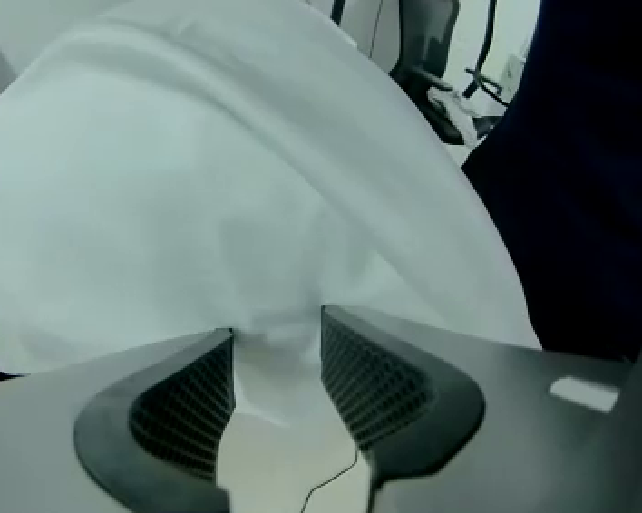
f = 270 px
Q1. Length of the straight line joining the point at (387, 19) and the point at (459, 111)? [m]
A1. 0.66

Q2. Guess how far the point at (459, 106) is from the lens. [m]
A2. 1.26

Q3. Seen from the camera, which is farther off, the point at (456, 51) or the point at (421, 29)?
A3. point at (456, 51)

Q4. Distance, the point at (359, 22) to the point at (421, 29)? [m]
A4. 0.33

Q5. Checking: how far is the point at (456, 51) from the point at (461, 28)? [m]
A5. 0.15

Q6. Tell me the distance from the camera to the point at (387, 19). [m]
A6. 1.14

